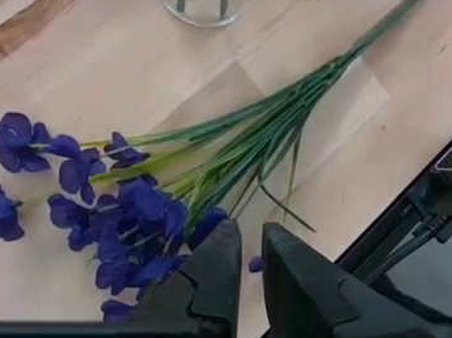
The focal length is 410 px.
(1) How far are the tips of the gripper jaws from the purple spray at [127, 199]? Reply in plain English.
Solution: 8.1 cm in a straight line.
